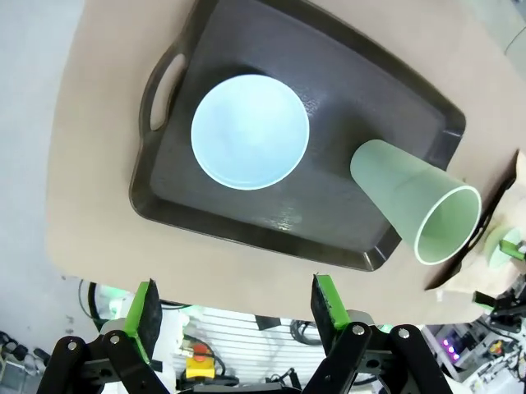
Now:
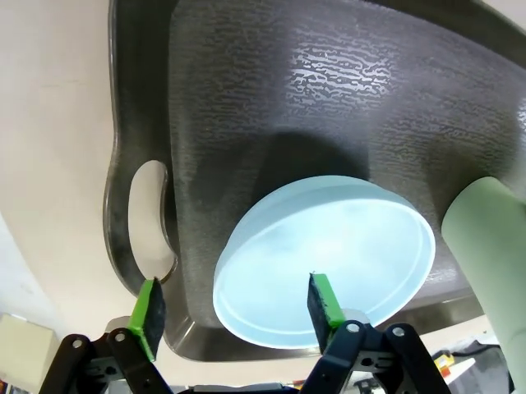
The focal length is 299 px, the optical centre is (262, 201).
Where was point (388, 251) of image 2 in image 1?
[286, 138]
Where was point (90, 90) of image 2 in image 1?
[168, 17]
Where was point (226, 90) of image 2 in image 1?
[228, 39]
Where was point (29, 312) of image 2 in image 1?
out of view
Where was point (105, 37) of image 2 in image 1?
out of view
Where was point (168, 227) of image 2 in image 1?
[171, 99]
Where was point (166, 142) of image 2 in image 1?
[192, 52]
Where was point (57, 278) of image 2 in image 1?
[73, 125]
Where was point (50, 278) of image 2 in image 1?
[66, 125]
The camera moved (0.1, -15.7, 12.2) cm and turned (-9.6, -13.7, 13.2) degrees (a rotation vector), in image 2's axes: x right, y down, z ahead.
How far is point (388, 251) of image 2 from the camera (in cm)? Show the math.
Same point in image 1: (286, 138)
Lens distortion: too large to triangulate
Depth by eye ≈ 16.1 cm
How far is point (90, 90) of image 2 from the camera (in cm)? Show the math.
Same point in image 1: (168, 17)
Lens distortion: too large to triangulate
Depth by eye ≈ 12.2 cm
